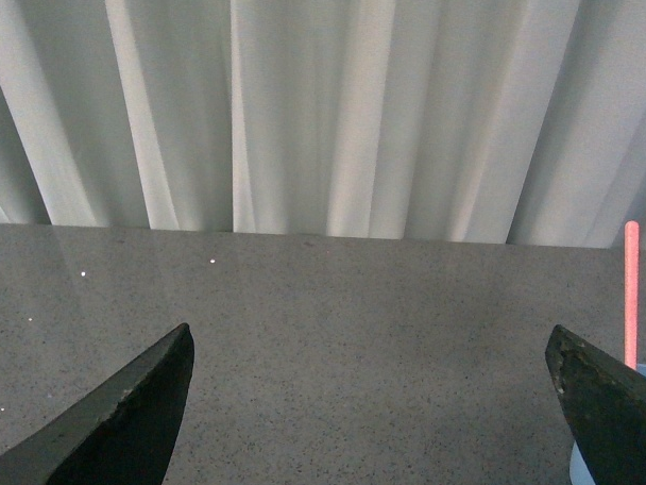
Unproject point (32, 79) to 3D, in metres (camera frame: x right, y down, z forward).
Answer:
(-0.373, -0.209, 0.547)

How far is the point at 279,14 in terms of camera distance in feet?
1.675

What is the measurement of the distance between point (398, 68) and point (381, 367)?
0.367 m

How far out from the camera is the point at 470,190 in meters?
0.629

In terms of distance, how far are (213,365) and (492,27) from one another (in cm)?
51.8

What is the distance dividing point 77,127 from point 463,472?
637 millimetres

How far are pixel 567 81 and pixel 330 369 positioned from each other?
0.480 m

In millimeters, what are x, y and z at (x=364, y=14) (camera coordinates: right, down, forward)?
(50, -269, 503)

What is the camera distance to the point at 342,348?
0.465 meters

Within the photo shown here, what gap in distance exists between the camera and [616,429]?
77 millimetres

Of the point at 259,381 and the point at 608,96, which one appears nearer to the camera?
the point at 259,381

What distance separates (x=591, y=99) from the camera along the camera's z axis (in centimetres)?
55.1

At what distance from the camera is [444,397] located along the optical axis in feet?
1.346

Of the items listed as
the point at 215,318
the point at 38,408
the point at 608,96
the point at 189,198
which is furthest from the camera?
the point at 189,198

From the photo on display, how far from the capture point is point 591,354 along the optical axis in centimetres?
8.5

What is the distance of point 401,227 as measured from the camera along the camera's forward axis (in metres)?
0.681

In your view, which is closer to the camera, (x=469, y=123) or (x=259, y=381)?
(x=259, y=381)

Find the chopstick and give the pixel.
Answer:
(630,293)
